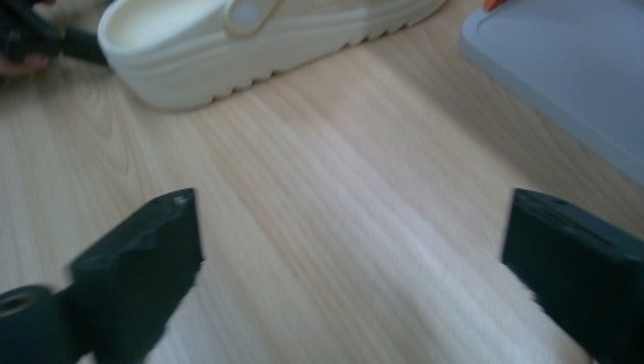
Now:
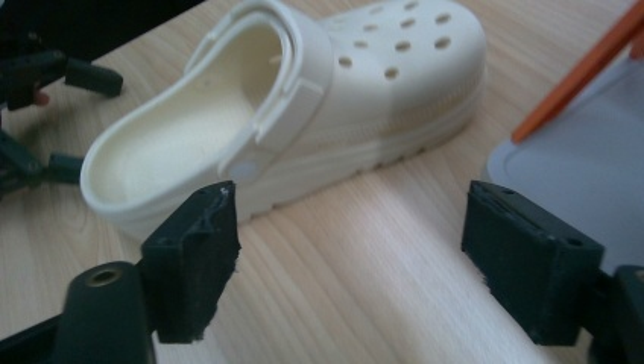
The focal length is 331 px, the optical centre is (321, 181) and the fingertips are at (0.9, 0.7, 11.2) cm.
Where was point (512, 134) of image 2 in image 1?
[484, 3]
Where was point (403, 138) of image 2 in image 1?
[387, 9]
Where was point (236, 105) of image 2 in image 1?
out of view
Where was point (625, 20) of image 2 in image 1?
out of view
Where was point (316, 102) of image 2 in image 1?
out of view
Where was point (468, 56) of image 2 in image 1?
out of view
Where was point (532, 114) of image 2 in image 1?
out of view
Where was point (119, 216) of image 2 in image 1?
[130, 58]
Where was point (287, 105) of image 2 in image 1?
out of view
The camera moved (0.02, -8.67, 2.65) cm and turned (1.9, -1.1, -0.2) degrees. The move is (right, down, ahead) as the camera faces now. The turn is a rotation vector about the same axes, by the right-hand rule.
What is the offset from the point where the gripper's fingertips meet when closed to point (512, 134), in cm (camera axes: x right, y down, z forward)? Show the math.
In image 1: (484, 3)
Lens distortion: small
With the camera's turn undone = (484, 3) rotated by (-1.9, 1.1, 0.2) degrees = (490, 16)
Parallax in y = 16 - 134 = -118 px
Pixels from centre = 16 - 181 = -165 px
Depth = (focal length * move down - pixels from centre * move ahead) / parallax = (331 * (-8.67) - (-165) * 2.65) / (-118) = (-2869.77 - (-437.25)) / (-118) = -2432.52 / (-118) = 20.6 cm
Right of the camera = (x - centre x) * depth / focal length = (512 - 321) * 20.6 / 331 = 11.9 cm
Down from the camera = (y - centre y) * depth / focal length = (134 - 181) * 20.6 / 331 = -2.9 cm
Offset = (right, down, depth) - fingertips = (11.9, -2.9, 20.6) - (0.9, 0.7, 11.2) = (11.0, -3.6, 9.4) cm
If I closed now, would that point be between the fingertips? no
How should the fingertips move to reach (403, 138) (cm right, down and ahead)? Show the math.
In image 1: (387, 9)
Lens distortion: small
With the camera's turn undone = (387, 9) rotated by (-1.9, 1.1, 0.2) degrees = (393, 22)
Parallax in y = 22 - 138 = -116 px
Pixels from centre = 22 - 181 = -159 px
Depth = (focal length * move down - pixels from centre * move ahead) / parallax = (331 * (-8.67) - (-159) * 2.65) / (-116) = (-2869.77 - (-421.35)) / (-116) = -2448.42 / (-116) = 21.1 cm
Right of the camera = (x - centre x) * depth / focal length = (403 - 321) * 21.1 / 331 = 5.2 cm
Down from the camera = (y - centre y) * depth / focal length = (138 - 181) * 21.1 / 331 = -2.7 cm
Offset = (right, down, depth) - fingertips = (5.2, -2.7, 21.1) - (0.9, 0.7, 11.2) = (4.3, -3.4, 9.9) cm
If I closed now, would that point be between the fingertips? no
